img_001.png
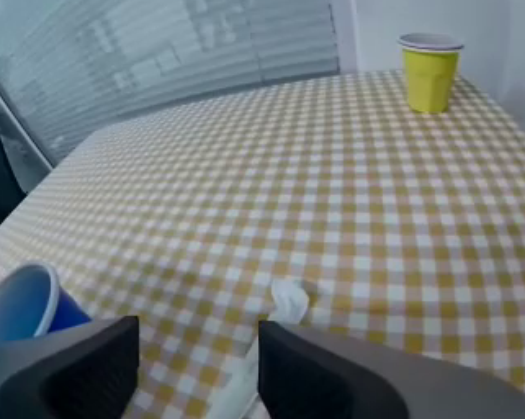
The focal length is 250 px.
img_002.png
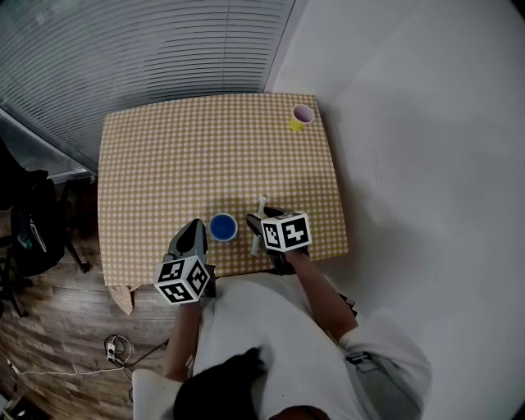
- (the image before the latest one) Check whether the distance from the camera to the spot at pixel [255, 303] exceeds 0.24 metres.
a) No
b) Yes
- a
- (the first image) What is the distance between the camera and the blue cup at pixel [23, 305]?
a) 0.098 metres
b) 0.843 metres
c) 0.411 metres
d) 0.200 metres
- a
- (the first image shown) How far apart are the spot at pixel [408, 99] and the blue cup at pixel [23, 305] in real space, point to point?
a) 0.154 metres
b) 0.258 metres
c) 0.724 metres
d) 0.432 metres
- d
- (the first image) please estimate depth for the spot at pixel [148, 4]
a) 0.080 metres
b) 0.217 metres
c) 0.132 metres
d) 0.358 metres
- d
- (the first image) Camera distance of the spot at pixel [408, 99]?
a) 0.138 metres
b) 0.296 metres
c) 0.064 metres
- b
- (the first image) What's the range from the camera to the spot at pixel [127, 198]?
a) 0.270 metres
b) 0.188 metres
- a
